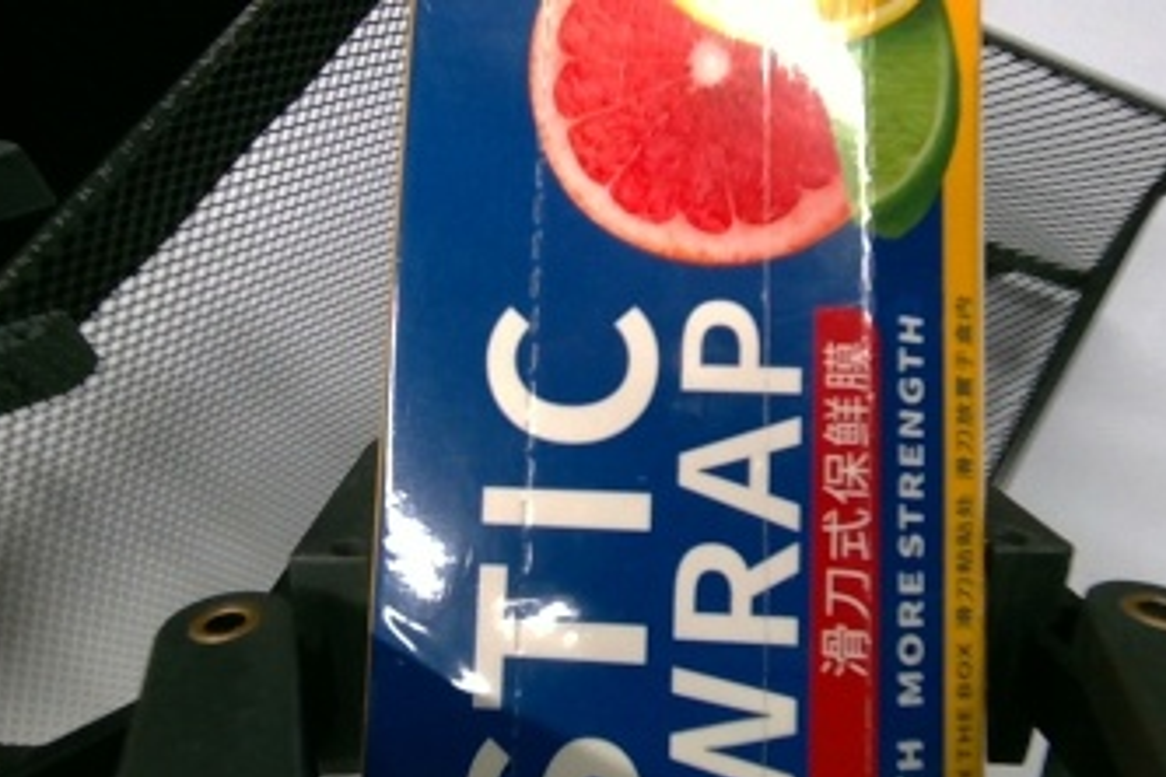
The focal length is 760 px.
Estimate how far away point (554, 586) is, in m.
0.072
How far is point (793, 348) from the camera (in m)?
0.072
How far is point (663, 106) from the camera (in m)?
0.075
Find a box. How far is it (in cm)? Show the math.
Location: (677, 656)
Edges: (390, 418), (978, 418)
Size in the image = 978 - 390 = 588 px
True size ~ 5.7 cm
Distance = focal length * true size / size in the image = 760 * 5.7 / 588 = 7.4 cm
